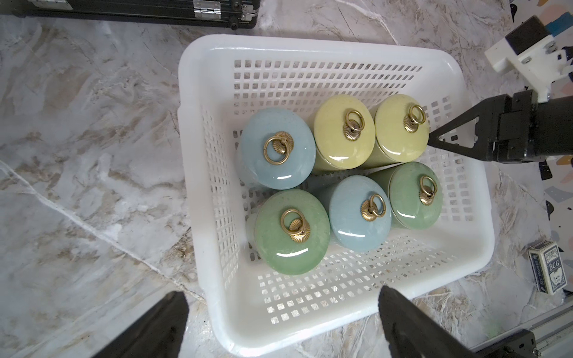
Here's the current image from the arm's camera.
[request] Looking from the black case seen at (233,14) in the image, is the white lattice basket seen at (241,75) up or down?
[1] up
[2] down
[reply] [2]
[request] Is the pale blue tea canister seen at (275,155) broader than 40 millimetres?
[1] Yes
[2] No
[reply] [1]
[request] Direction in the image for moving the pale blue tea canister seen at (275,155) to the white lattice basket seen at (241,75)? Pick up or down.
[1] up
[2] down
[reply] [1]
